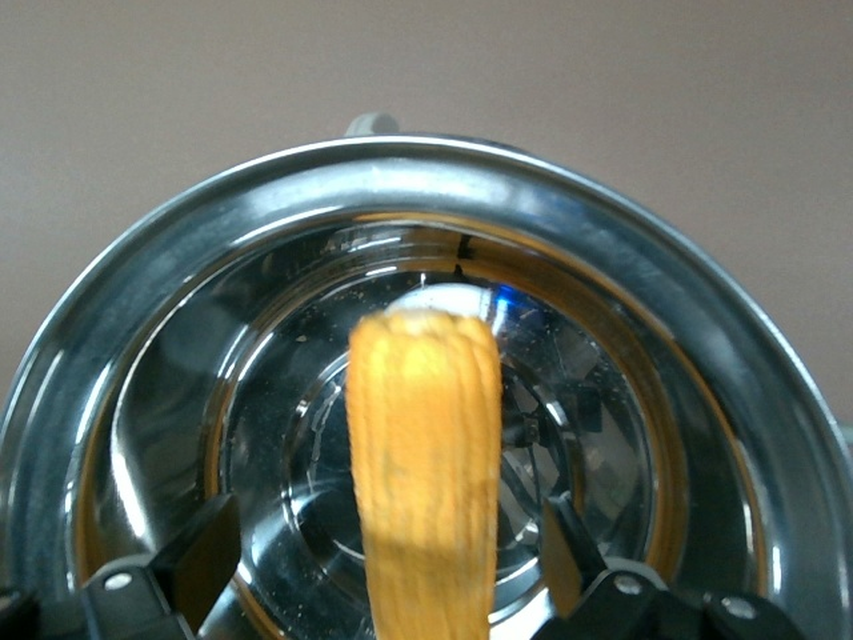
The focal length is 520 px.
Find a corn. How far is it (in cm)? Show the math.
Location: (424, 367)
Edges: (353, 475), (499, 475)
Span in pixels = 499 − 353 = 146 px
Physical span ≈ 4.6 cm
Depth = focal length × physical span / span in pixels = 520 × 4.6 / 146 = 16.4 cm
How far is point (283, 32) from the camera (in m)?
0.279
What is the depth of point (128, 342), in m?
0.158
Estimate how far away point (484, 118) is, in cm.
26.4
